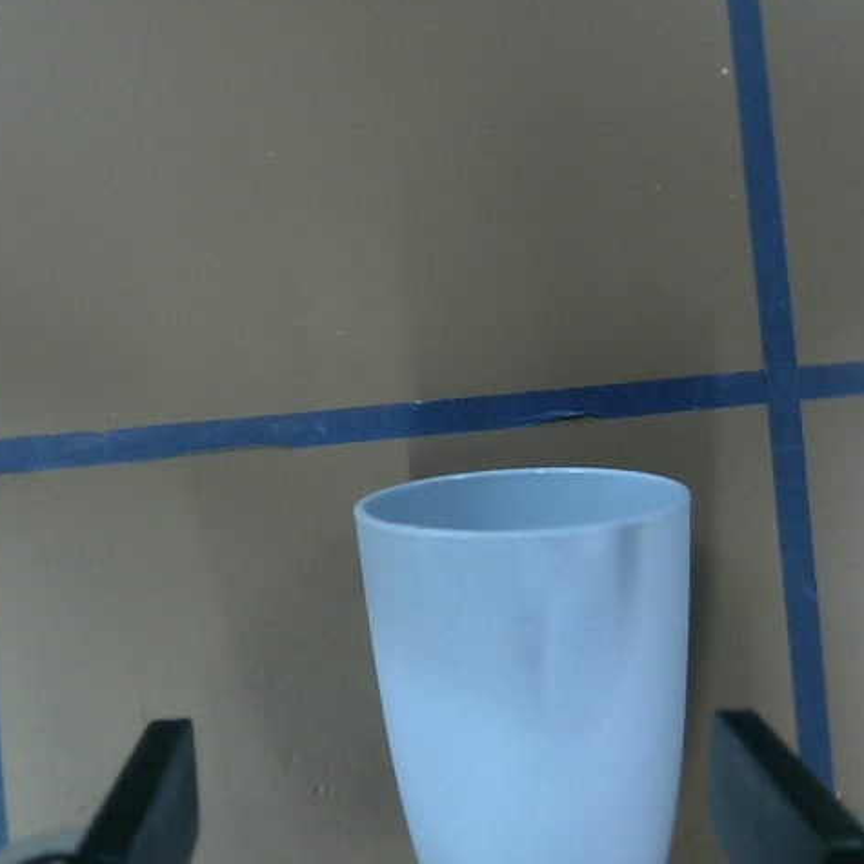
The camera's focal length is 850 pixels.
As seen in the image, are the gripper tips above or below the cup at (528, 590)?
below

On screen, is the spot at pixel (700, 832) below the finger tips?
yes

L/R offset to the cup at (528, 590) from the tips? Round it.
2 centimetres to the right

